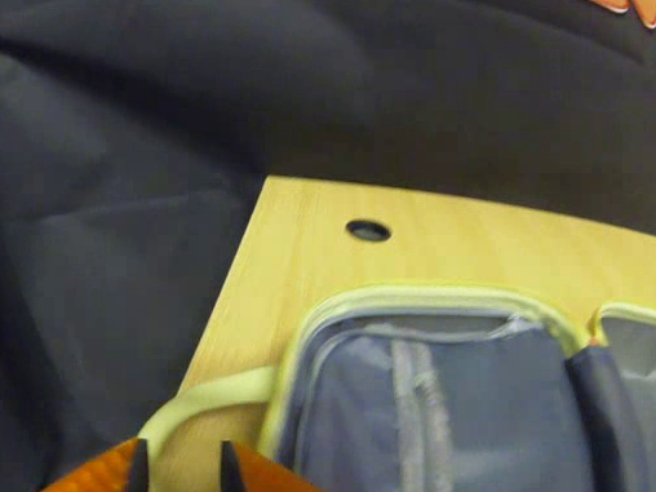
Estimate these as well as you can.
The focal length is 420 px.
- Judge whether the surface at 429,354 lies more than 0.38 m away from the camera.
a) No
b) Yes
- a
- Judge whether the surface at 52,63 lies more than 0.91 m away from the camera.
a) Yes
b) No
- b
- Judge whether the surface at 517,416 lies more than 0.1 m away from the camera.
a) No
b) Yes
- b
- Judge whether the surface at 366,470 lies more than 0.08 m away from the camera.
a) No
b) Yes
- b
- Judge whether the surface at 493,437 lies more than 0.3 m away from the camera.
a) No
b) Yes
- a
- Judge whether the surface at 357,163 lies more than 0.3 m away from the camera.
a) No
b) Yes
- b
